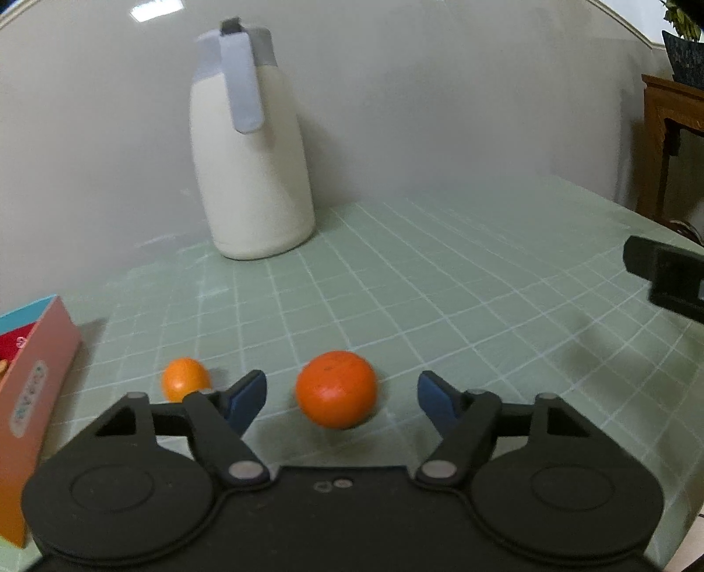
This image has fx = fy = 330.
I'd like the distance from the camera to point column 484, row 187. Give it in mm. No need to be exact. About 511 millimetres.
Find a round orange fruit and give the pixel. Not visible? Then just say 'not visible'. column 336, row 389
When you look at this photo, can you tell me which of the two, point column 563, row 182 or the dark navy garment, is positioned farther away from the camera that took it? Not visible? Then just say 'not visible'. not visible
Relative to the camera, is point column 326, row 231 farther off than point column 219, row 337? Yes.
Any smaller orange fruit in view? Yes.
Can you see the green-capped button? No.
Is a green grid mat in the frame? Yes.
